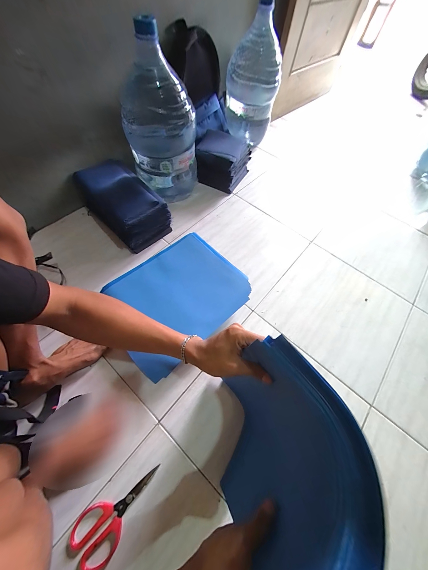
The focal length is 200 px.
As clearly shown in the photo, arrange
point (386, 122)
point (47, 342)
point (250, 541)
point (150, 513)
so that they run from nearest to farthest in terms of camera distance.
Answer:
point (250, 541) < point (150, 513) < point (47, 342) < point (386, 122)

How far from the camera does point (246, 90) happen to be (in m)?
0.891

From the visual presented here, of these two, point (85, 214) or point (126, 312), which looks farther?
point (85, 214)

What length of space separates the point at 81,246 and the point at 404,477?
112.3cm

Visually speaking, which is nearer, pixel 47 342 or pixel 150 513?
pixel 150 513

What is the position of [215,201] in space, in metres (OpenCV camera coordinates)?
(0.005, -0.370, 0.891)

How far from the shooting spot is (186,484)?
44.6cm

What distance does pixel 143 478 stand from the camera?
1.447 feet

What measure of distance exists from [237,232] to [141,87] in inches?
21.38

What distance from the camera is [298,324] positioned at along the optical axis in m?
0.632

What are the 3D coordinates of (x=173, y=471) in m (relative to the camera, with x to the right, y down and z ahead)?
(-0.092, 0.421, 0.453)

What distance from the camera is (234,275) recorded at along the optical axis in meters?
0.642

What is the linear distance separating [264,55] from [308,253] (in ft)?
2.634

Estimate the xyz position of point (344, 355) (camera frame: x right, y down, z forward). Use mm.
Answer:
(391, 210, 602)

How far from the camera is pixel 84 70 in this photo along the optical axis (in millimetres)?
565

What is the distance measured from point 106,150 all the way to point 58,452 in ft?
3.004

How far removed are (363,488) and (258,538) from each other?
168mm

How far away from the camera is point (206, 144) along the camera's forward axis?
858 mm

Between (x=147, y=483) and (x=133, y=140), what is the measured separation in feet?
3.176

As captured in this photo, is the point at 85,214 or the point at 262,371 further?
the point at 85,214

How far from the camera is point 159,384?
1.781 ft

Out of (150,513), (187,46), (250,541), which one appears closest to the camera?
(250,541)

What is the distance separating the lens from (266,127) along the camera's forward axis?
3.369 ft
